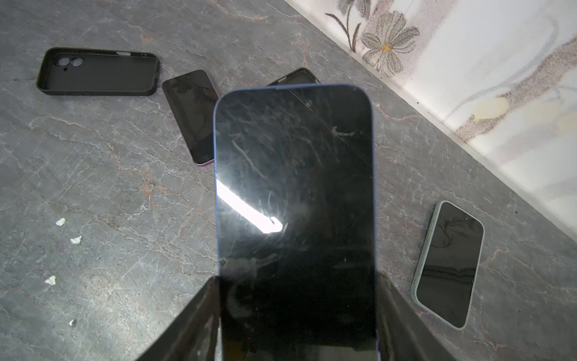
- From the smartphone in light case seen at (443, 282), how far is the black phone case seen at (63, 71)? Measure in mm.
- Taking depth into account, the smartphone in light case seen at (443, 282) and the black phone case seen at (63, 71) are 609 mm apart.
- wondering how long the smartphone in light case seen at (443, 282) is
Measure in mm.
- The length of the smartphone in light case seen at (443, 282) is about 148 mm.
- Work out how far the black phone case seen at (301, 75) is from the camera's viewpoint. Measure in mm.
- The distance from the camera to the black phone case seen at (301, 75) comes out to 366 mm.
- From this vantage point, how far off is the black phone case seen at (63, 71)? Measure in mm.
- The range from the camera to the black phone case seen at (63, 71) is 302 mm.
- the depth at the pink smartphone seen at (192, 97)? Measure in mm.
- The distance from the camera to the pink smartphone seen at (192, 97) comes out to 313 mm.
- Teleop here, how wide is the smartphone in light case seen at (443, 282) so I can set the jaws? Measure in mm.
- The smartphone in light case seen at (443, 282) measures 81 mm across.
